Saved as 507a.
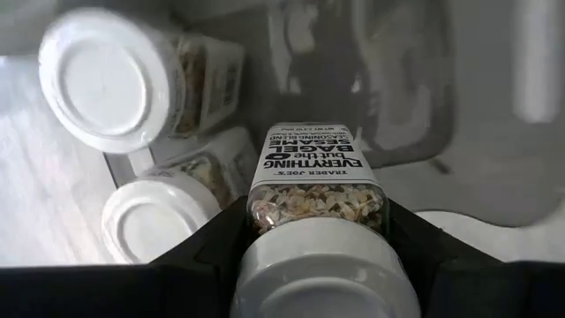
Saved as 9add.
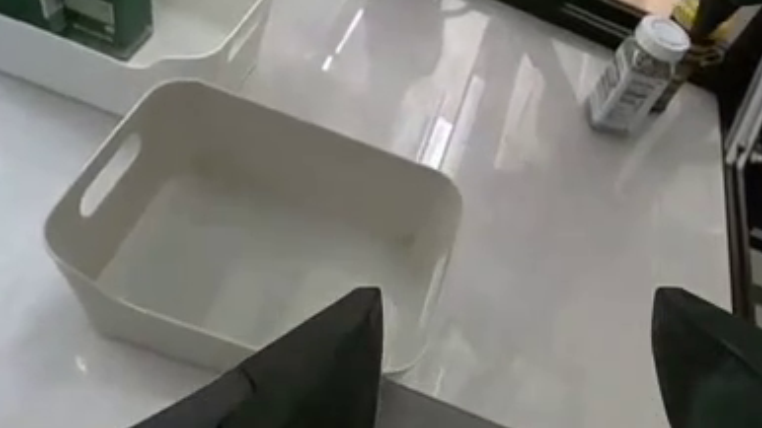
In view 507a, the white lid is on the left.
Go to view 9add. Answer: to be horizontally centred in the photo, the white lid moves left.
